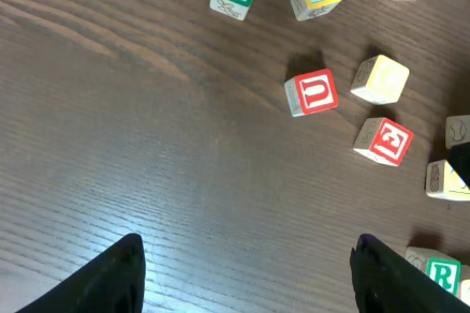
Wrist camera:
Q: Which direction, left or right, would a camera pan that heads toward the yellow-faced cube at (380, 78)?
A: Right
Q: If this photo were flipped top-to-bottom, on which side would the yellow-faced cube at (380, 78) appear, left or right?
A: Right
